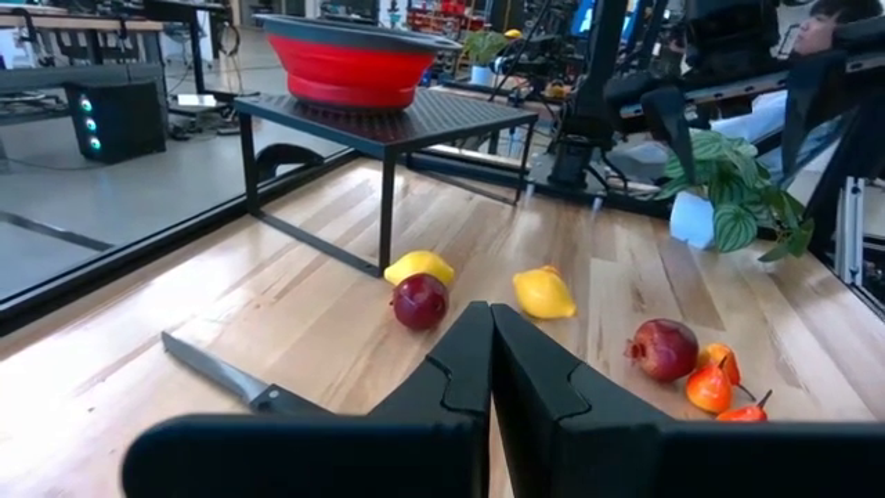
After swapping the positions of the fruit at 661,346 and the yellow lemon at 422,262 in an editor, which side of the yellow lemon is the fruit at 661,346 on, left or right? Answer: Left
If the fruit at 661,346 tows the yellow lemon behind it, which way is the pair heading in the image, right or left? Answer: Right
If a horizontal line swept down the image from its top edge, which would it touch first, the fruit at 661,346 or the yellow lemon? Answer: The yellow lemon
